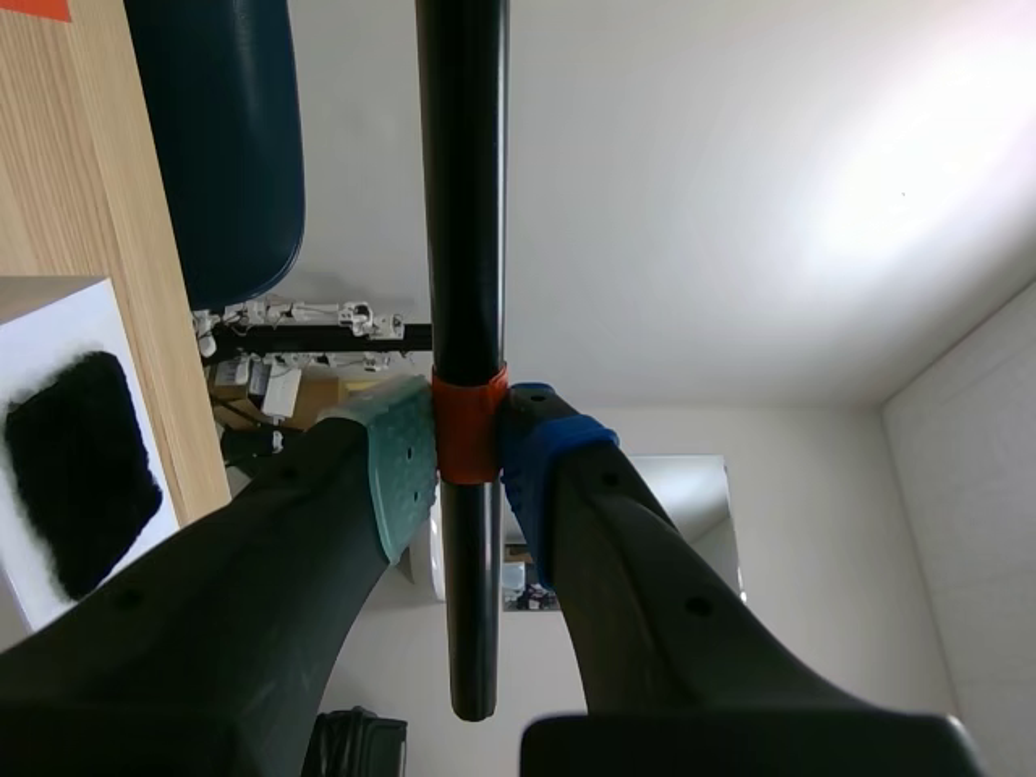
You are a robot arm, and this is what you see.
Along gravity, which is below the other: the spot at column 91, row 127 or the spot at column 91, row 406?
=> the spot at column 91, row 127
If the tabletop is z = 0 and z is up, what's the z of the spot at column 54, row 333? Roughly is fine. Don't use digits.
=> seven centimetres
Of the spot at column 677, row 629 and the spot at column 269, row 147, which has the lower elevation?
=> the spot at column 269, row 147
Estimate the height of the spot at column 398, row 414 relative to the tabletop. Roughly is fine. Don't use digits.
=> twenty-four centimetres
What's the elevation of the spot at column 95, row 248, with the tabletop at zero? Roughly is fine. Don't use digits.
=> zero centimetres
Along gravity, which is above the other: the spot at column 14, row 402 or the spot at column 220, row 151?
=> the spot at column 14, row 402
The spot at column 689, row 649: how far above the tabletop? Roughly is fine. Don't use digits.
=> twenty-seven centimetres
